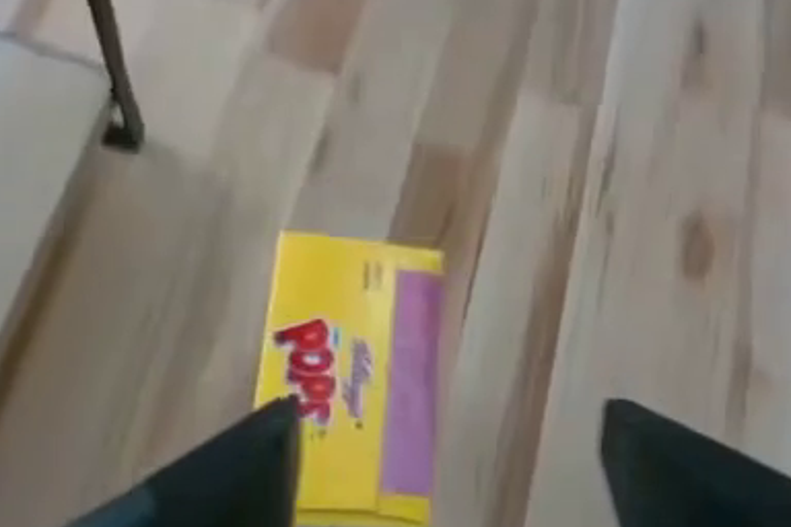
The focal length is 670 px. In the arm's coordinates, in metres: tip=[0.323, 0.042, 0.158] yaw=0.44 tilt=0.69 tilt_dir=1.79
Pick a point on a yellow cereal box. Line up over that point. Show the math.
Yellow cereal box: at (355, 377)
Going straight down, the gripper lands at: (409, 463)
Gap right in the image: about -0.013 m
Gap up in the image: about 0.019 m
Image right, in the arm's axes = (cos(yaw), sin(yaw)) = (cos(0.44), sin(0.44)) = (0.905, 0.426)
Image up, in the arm's axes = (-sin(yaw), cos(yaw)) = (-0.426, 0.905)
Move = gap right * image right + gap up * image up = -0.013 * (0.905, 0.426) + 0.019 * (-0.426, 0.905) = (-0.020, 0.012) m
Goal = tip + move = (0.323, 0.042) + (-0.020, 0.012) = (0.303, 0.054) m
Length of the move = sqrt((-0.020)^2 + 0.012^2) = 0.023 m
Lined up before moving (within 0.02 m)? 0.023 >= 0.02, so no
